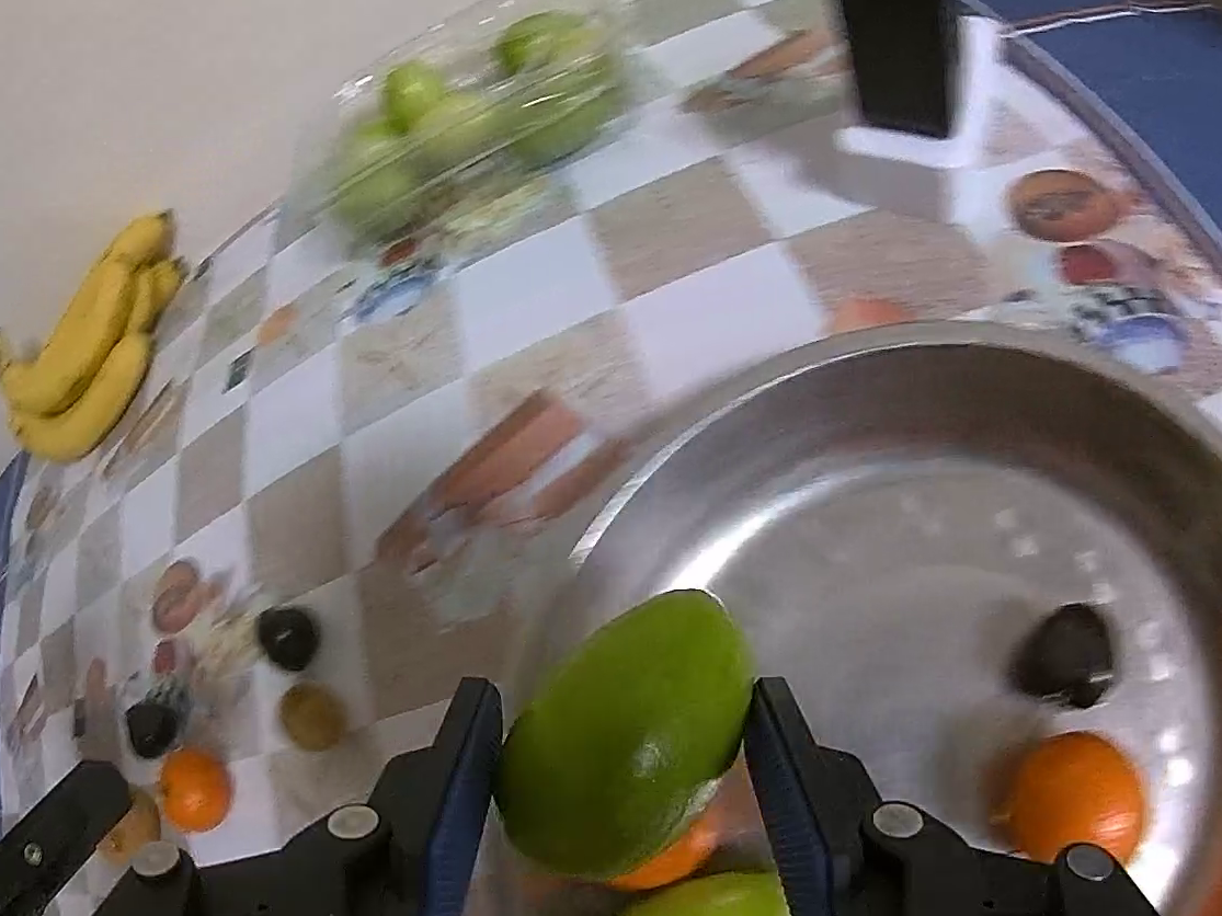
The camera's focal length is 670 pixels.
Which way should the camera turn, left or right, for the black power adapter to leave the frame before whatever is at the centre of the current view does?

left

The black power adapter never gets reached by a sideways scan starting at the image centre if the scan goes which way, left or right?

left

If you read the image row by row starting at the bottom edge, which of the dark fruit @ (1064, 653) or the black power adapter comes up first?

the dark fruit

